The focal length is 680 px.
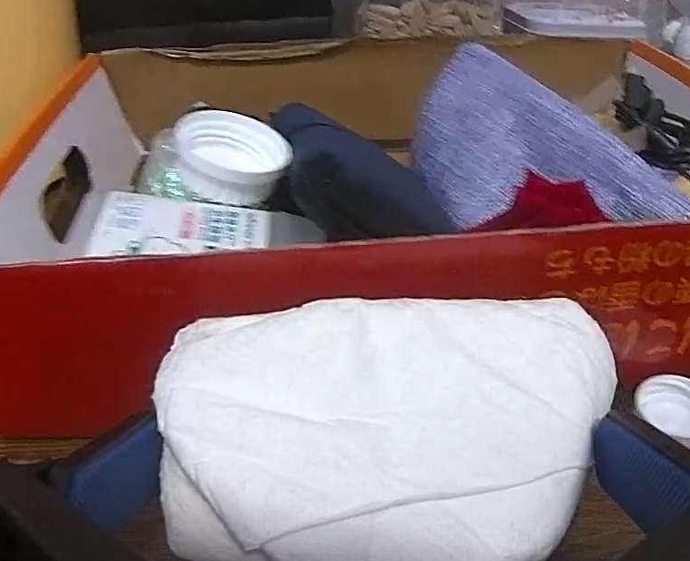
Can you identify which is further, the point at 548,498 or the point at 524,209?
the point at 524,209

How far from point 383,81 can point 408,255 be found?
0.750 feet

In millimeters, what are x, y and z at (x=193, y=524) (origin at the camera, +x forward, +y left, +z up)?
(131, 31, -50)

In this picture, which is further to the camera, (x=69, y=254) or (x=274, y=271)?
(x=69, y=254)

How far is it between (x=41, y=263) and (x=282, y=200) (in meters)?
0.09

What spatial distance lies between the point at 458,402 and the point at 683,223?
9.7cm

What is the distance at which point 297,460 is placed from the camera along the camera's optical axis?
130 mm

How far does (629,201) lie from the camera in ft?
0.75

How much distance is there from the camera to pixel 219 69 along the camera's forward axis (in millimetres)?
365

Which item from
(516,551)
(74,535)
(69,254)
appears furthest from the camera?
(69,254)

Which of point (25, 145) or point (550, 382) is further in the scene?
point (25, 145)

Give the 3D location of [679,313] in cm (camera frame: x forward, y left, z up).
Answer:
(20.2, -10.8, -1.2)

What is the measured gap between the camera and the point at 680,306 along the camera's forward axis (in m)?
0.20

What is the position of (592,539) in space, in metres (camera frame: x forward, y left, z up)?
(0.172, -0.068, -0.073)

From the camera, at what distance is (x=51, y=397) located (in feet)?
0.64

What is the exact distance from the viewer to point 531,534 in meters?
0.12

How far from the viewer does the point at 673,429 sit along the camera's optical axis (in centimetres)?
19.3

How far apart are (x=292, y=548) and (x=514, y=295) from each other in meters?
0.10

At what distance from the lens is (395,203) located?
0.666 feet

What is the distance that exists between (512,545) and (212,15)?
42.3 centimetres

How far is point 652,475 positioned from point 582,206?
11.7 cm

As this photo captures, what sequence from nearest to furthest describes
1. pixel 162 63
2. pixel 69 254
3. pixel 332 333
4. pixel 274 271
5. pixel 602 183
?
pixel 332 333
pixel 274 271
pixel 69 254
pixel 602 183
pixel 162 63

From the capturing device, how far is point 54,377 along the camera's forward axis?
0.627 ft
